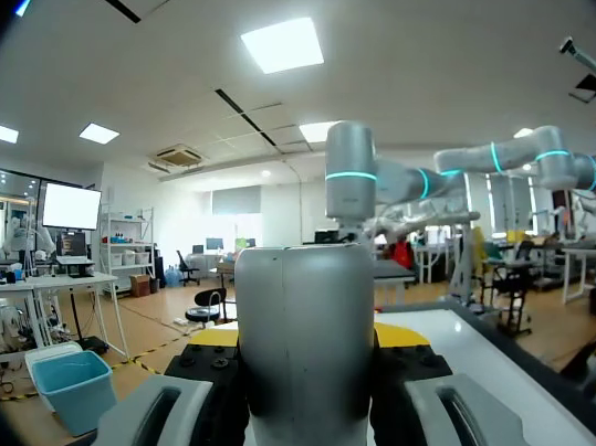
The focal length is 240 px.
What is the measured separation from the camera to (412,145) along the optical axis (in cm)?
357.6

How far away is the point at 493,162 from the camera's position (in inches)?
20.46

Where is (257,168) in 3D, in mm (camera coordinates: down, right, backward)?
(-1104, -834, -4605)

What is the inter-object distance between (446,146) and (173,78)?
4.300 m

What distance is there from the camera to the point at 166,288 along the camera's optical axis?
4.268 meters

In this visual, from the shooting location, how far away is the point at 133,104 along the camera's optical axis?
6.677 ft

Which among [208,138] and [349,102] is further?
[208,138]

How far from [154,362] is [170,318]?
126.1 centimetres

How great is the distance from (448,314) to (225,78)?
8.456ft

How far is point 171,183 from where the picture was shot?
5.033 m

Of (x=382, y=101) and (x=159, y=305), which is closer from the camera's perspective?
(x=382, y=101)

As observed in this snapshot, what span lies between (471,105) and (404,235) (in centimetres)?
222.5

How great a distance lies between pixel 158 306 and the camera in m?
3.028

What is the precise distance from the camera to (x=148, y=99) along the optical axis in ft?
6.729

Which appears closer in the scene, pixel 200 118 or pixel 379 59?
pixel 379 59

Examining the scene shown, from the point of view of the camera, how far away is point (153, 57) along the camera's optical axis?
1438 millimetres

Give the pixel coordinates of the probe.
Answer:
(307, 282)

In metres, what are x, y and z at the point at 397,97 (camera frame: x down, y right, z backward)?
(-1.510, 1.164, -2.324)
